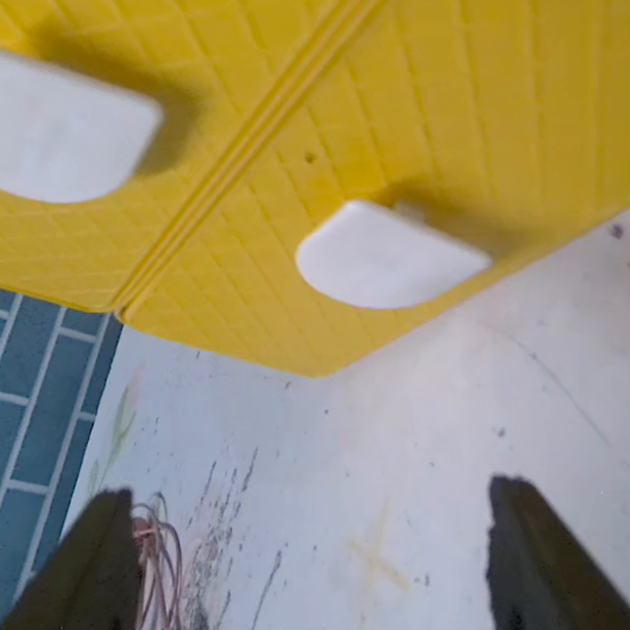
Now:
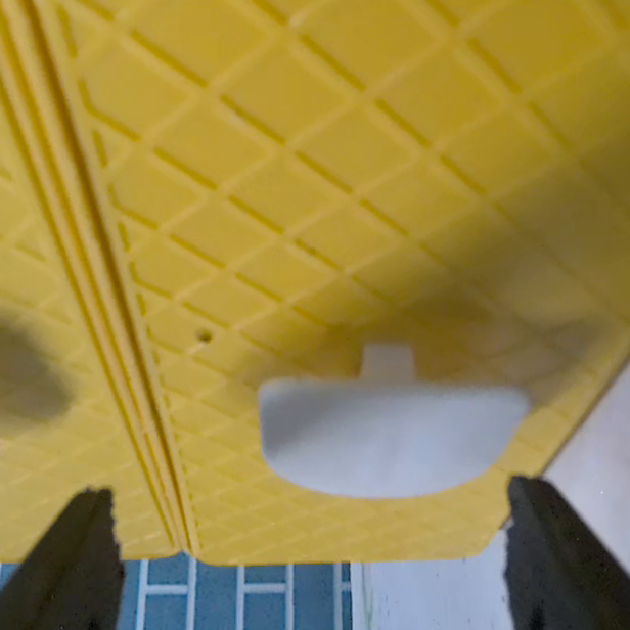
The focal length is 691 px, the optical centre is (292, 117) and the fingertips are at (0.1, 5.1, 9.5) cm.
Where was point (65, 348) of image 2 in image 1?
[216, 130]
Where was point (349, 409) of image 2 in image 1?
[387, 231]
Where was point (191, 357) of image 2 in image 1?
[286, 168]
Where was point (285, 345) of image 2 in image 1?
[353, 183]
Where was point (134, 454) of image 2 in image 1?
[170, 221]
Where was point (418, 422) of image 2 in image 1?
[420, 254]
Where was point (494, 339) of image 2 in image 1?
[473, 224]
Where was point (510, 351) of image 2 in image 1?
[477, 234]
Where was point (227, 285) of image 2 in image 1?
[357, 133]
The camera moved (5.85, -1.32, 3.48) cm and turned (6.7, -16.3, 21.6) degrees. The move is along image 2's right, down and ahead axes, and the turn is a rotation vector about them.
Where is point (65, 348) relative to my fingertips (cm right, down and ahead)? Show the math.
Match in image 1: (216, 130)
Lens distortion: small
With the camera's turn undone = (216, 130) rotated by (-6.7, 16.3, -21.6) degrees = (436, 201)
Parallax in x = 436 - 65 = 371 px
Pixels from centre = 436 - 292 = 144 px
Depth = (focal length * move right - pixels from centre * move ahead) / parallax = (691 * 5.85 - 144 * 3.48) / 371 = (4042.35 - 501.12) / 371 = 3541.23 / 371 = 9.5 cm
Right of the camera: about -3.1 cm
Down from the camera: about 3.0 cm
From the fingertips = (right, down, depth) - fingertips = (-3.1, 3.0, 9.5) - (0.1, 5.1, 9.5) = (-3.2, -2.1, 0.0) cm
Between the fingers? no
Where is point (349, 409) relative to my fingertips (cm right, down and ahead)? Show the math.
Match in image 1: (387, 231)
Lens distortion: small
With the camera's turn undone = (387, 231) rotated by (-6.7, 16.3, -21.6) degrees = (660, 241)
Parallax in x = 660 - 349 = 311 px
Pixels from centre = 660 - 292 = 368 px
Depth = (focal length * move right - pixels from centre * move ahead) / parallax = (691 * 5.85 - 368 * 3.48) / 311 = (4042.35 - 1280.64) / 311 = 2761.71 / 311 = 8.9 cm
Right of the camera: about 0.7 cm
Down from the camera: about 3.5 cm
From the fingertips = (right, down, depth) - fingertips = (0.7, 3.5, 8.9) - (0.1, 5.1, 9.5) = (0.6, -1.6, -0.6) cm
Between the fingers? maybe
